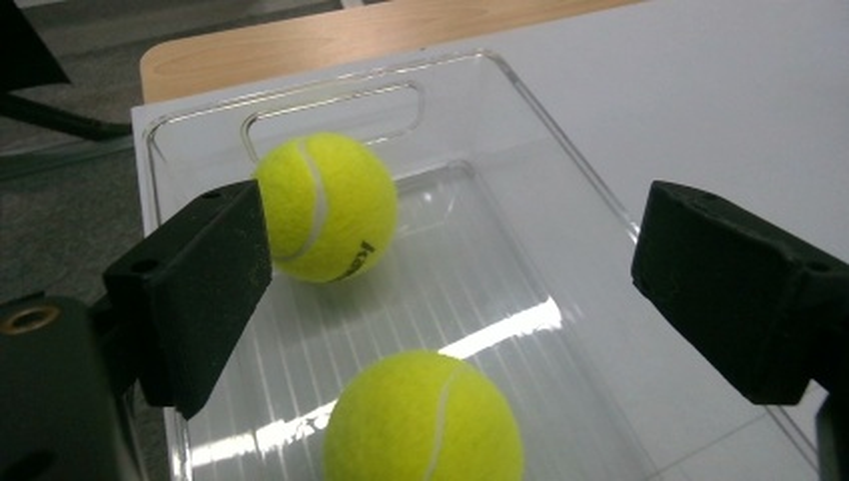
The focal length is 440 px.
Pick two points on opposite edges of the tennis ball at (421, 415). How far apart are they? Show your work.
Physical size ≈ 6.0 cm
Edge pixels: (331, 415), (511, 415)
Size in pixels = 511 - 331 = 180 px
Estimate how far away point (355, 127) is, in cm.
24.2
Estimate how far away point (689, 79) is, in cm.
32.2
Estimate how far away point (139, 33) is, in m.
1.353
